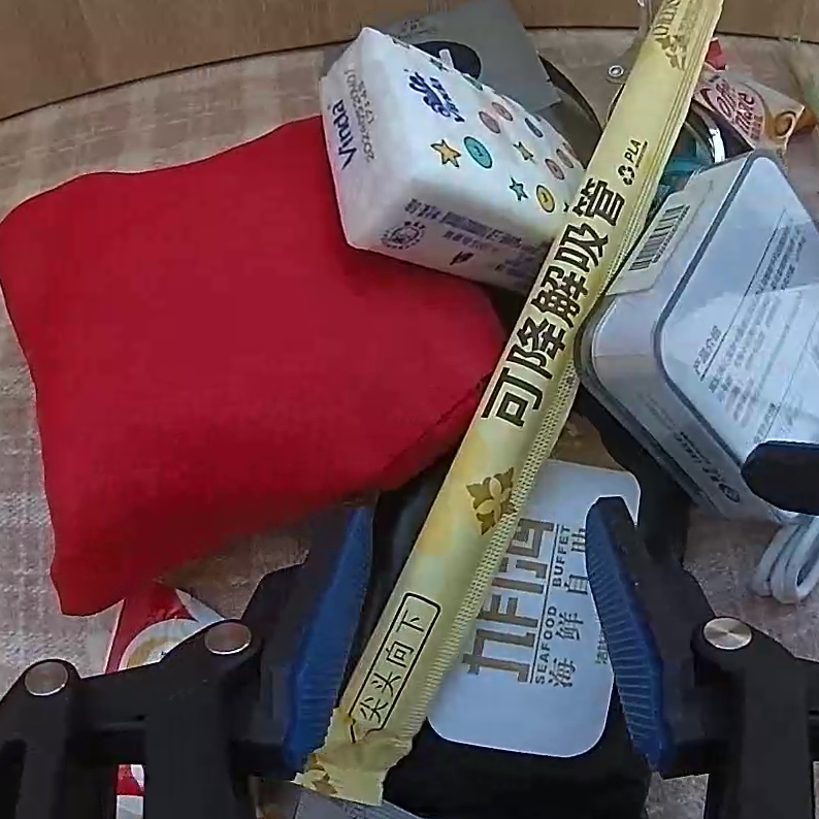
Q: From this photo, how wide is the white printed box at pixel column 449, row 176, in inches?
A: 2.3
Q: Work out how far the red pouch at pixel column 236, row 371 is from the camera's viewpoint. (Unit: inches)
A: 4.7
